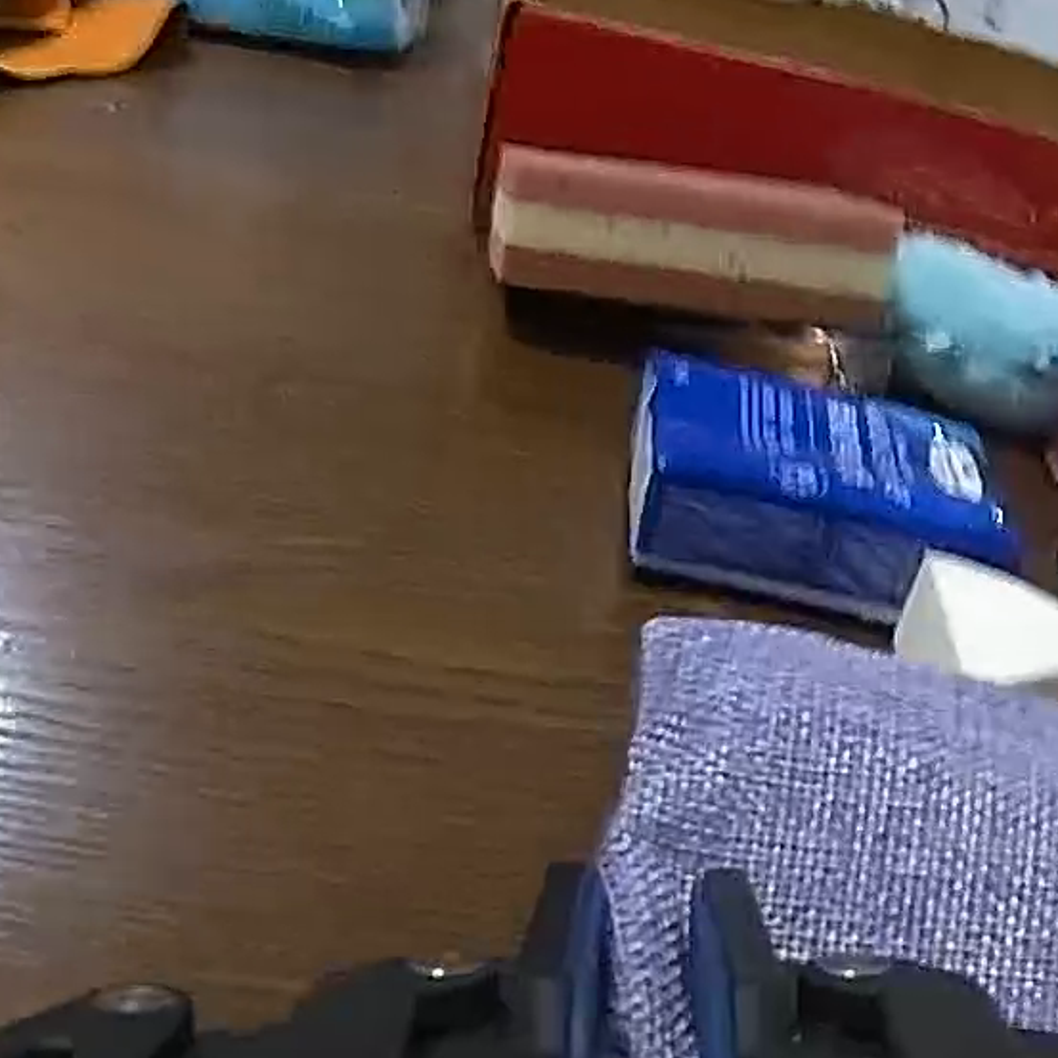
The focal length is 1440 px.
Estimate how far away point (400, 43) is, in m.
0.569
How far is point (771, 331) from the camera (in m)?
0.382
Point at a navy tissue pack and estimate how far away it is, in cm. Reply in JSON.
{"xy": [814, 490], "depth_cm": 26.3}
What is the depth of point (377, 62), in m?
0.569
